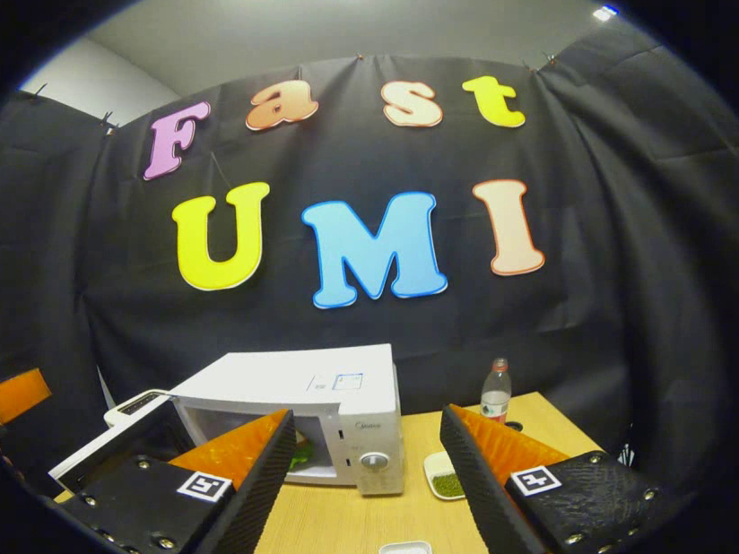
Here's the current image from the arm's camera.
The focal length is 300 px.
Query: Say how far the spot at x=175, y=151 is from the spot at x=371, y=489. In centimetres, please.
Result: They're about 112.5 centimetres apart.
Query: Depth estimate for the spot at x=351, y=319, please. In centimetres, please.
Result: Close to 68.5 centimetres.
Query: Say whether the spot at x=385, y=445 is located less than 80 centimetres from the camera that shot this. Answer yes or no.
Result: yes
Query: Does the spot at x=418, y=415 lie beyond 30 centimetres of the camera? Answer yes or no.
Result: yes
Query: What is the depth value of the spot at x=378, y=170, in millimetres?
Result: 693 millimetres from the camera.
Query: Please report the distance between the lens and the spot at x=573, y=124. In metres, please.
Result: Looks like 0.635 metres.
